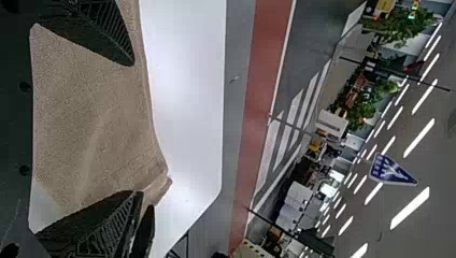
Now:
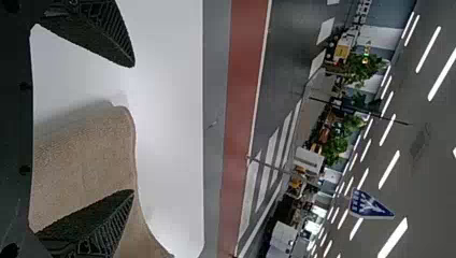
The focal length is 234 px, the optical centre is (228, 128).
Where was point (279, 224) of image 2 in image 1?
[295, 183]
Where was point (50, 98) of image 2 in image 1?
out of view
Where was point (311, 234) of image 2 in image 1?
[325, 197]
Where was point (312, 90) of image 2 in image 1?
[344, 49]
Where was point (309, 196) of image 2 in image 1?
[328, 160]
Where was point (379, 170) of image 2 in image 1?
[406, 139]
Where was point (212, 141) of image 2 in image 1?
[234, 96]
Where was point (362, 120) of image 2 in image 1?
[397, 86]
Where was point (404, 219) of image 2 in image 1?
[427, 189]
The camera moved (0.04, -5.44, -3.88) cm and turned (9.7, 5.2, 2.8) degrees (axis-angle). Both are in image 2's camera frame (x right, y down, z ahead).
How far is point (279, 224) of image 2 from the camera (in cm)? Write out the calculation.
Same point in image 1: (295, 183)
Lens distortion: small
With the camera's turn undone = (295, 183) rotated by (-9.7, -5.2, -2.8) degrees = (279, 222)
Shift in y = 222 - 224 = -2 px, too small to triangulate
Depth ≈ 804.2 cm
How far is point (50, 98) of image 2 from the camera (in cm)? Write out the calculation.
Same point in image 1: out of view, so can't triangulate
Depth ≈ 25.9 cm
